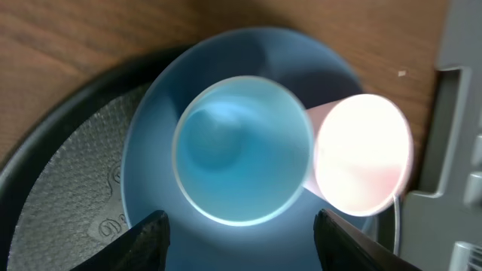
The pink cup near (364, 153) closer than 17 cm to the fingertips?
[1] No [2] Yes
2
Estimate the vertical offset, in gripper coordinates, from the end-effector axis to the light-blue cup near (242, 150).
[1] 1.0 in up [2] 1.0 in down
2
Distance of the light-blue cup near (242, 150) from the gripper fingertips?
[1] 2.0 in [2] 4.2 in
2
